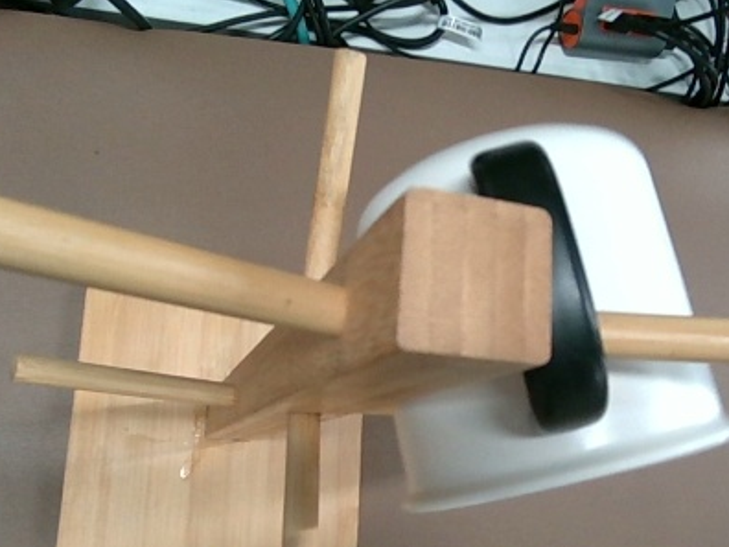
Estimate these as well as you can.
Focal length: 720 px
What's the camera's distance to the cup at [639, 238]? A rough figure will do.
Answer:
The cup at [639, 238] sits 17 cm from the camera.
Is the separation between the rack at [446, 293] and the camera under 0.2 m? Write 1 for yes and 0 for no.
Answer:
1
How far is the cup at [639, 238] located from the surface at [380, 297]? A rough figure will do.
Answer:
The distance from the cup at [639, 238] to the surface at [380, 297] is 9 cm.
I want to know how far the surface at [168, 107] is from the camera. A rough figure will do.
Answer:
Measured from the camera, the surface at [168, 107] is 46 cm away.
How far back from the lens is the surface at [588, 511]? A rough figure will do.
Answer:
The surface at [588, 511] has a depth from the camera of 49 cm.
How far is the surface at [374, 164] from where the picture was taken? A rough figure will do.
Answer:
The surface at [374, 164] lies at roughly 50 cm from the camera.
